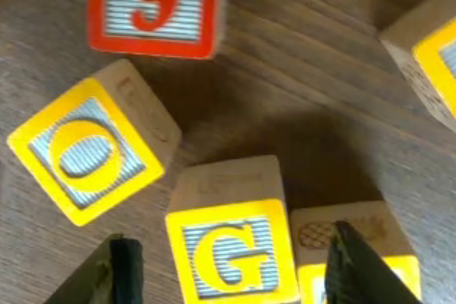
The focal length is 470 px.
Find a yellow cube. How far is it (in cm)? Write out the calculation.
Pixel: (93, 146)
Edge pixels: (41, 187), (158, 101)
Size in the image = sqrt((158 - 41)^2 + (187 - 101)^2) = 145 px
Physical size ≈ 3.9 cm
Distance = focal length * physical size / size in the image = 470 * 3.9 / 145 = 12.6 cm
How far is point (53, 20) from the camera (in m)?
0.142
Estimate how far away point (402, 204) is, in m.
0.145
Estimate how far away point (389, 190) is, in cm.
14.4
